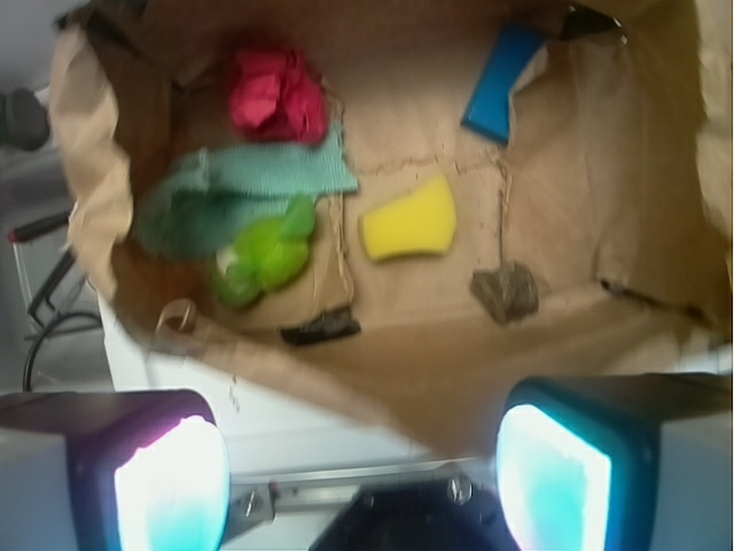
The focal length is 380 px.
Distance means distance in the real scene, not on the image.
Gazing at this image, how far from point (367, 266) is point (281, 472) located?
15.0 cm

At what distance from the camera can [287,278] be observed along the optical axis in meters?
0.22

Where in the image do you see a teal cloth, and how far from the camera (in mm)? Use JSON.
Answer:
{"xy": [254, 184], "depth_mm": 231}

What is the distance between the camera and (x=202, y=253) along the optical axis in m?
0.24

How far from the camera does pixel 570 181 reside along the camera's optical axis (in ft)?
0.75

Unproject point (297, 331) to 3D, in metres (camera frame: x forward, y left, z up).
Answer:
(0.244, 0.033, -0.033)

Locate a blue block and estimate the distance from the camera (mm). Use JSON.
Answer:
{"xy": [501, 83], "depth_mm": 213}

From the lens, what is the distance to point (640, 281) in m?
0.21

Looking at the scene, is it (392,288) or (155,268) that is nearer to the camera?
(155,268)

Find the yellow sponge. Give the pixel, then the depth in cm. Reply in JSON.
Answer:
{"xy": [410, 219], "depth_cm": 21.5}

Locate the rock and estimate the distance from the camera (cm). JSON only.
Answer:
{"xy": [506, 292], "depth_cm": 21.8}

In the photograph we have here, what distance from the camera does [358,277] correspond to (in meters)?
0.25

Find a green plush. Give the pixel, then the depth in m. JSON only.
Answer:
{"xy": [265, 256], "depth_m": 0.210}

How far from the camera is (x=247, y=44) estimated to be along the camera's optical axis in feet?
0.69

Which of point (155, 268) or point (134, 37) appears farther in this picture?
point (155, 268)

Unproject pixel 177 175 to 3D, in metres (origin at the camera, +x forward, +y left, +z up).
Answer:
(0.190, 0.088, 0.054)

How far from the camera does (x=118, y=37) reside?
6.06 inches

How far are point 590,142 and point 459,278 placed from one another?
0.375 feet

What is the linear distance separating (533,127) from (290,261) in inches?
6.47

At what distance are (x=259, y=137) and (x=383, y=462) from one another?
0.22m

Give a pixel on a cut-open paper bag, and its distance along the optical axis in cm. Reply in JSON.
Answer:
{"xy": [598, 171], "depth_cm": 22.2}

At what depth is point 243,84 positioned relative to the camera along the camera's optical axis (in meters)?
0.19

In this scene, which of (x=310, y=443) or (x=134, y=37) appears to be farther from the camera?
(x=310, y=443)
